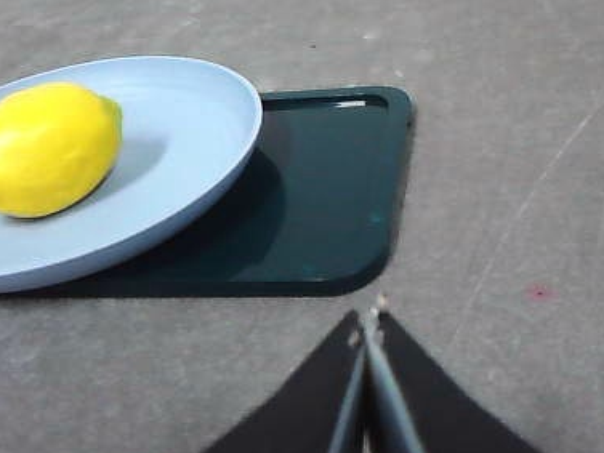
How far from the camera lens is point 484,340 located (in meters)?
0.27

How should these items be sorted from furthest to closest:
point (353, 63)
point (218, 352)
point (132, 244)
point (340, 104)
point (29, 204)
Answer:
1. point (353, 63)
2. point (340, 104)
3. point (29, 204)
4. point (132, 244)
5. point (218, 352)

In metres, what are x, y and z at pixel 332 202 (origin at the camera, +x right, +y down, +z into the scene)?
(0.014, -0.011, 0.343)

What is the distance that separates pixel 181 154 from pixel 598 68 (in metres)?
0.24

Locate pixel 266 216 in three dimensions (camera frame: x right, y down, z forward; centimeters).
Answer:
(-1.7, -0.5, 34.4)

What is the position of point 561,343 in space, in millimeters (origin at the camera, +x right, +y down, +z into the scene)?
(94, 43, 258)

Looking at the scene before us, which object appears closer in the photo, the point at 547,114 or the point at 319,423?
the point at 319,423

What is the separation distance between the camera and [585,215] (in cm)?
30.8

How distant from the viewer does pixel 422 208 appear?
33.3cm

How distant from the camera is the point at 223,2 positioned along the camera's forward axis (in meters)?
0.59

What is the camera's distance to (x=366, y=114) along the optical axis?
1.315ft

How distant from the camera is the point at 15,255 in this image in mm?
347

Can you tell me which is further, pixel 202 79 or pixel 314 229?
pixel 202 79

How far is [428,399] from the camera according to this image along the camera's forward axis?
0.10 meters

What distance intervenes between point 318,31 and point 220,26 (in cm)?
8.2

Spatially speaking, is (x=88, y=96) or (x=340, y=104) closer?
(x=88, y=96)

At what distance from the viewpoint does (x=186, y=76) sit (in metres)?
0.42

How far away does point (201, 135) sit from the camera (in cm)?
39.6

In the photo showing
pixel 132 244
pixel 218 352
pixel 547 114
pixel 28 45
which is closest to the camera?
pixel 218 352

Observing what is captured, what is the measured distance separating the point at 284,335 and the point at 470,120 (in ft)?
0.56

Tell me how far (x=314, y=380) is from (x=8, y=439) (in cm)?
21.1

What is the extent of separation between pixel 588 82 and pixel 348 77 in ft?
0.47

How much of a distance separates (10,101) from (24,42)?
256 millimetres
